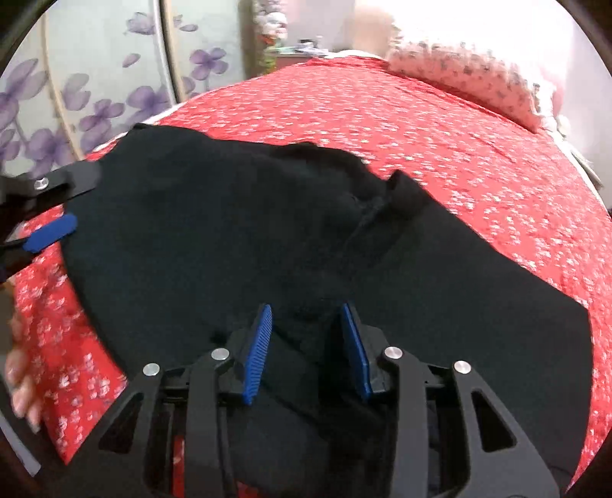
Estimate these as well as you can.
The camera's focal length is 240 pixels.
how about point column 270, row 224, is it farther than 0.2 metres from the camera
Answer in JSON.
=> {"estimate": false}
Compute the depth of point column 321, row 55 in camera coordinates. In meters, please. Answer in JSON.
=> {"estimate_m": 1.078}
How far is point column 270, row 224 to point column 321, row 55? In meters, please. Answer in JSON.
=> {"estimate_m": 1.479}
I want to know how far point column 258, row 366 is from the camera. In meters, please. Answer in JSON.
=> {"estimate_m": 0.082}
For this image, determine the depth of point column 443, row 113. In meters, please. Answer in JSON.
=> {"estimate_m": 0.442}
